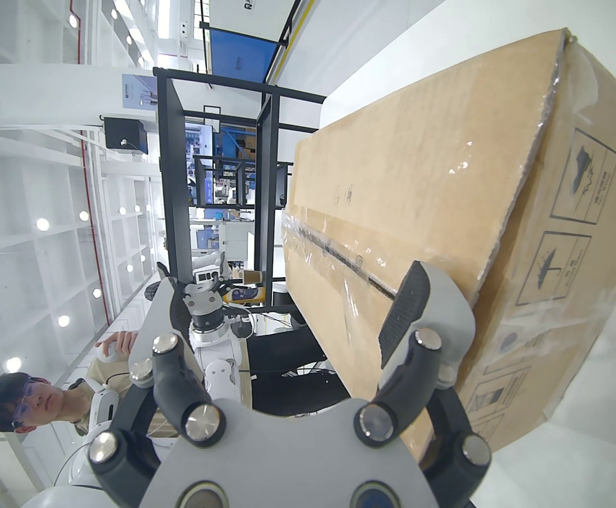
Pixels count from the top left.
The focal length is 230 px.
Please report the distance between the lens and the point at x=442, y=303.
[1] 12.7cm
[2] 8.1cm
2
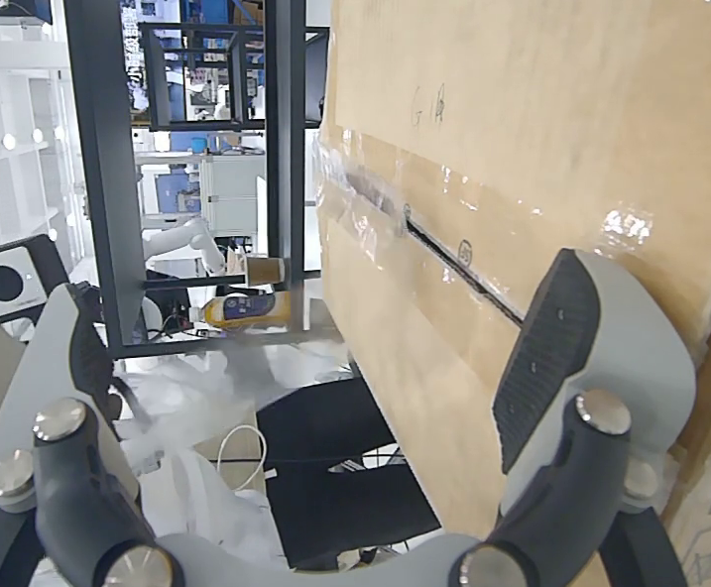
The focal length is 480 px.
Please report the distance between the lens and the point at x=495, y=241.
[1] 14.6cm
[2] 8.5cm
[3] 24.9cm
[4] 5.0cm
1
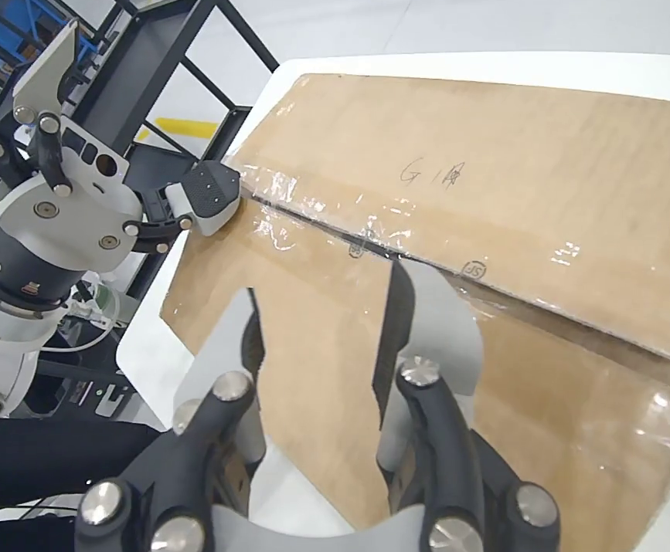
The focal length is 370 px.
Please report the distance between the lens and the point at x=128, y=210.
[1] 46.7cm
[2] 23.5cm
2
